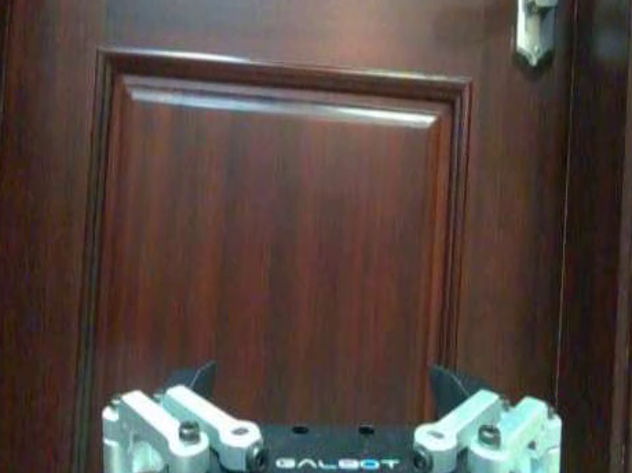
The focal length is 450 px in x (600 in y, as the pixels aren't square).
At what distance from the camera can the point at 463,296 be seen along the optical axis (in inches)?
21.41

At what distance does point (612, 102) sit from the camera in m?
0.471

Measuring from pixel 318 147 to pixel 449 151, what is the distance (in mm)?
158

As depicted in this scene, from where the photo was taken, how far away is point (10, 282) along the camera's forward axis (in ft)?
1.749

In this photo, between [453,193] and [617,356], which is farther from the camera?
[453,193]

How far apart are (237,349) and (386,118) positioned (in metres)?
0.278

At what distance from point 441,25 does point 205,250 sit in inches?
13.84

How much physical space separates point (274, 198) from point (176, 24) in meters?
0.201

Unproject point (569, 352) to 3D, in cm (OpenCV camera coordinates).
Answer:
(28.4, 9.8, 51.2)

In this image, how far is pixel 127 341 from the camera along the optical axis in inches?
21.41

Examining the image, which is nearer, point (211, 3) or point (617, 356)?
point (617, 356)

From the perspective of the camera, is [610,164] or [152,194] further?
[152,194]

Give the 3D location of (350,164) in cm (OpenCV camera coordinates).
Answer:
(4.1, -6.6, 54.5)

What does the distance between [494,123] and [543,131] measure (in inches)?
2.26

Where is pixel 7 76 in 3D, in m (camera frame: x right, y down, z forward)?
(-0.378, -0.147, 0.531)

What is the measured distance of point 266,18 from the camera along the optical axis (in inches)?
21.31

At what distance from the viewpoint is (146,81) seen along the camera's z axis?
0.542 meters

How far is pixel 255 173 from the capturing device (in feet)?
1.790

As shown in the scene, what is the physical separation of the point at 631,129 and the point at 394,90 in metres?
0.242

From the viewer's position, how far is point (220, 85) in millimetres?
542

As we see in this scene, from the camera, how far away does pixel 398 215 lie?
1.790 ft
